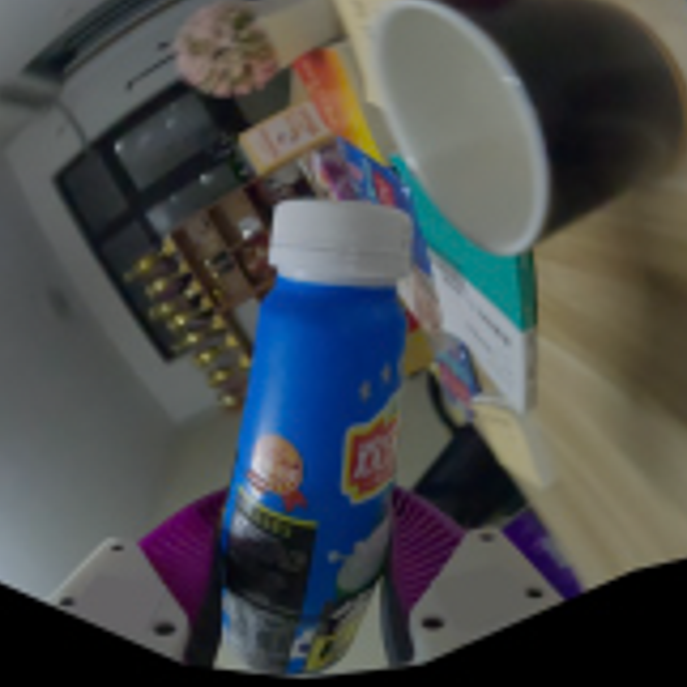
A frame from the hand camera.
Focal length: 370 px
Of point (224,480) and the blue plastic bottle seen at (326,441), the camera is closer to the blue plastic bottle seen at (326,441).
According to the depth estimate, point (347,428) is 0.09 meters from the camera.
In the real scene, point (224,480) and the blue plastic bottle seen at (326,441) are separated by 2.97 meters, point to point.
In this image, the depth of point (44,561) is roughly 1.43 meters.
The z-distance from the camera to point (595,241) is 0.18 meters.
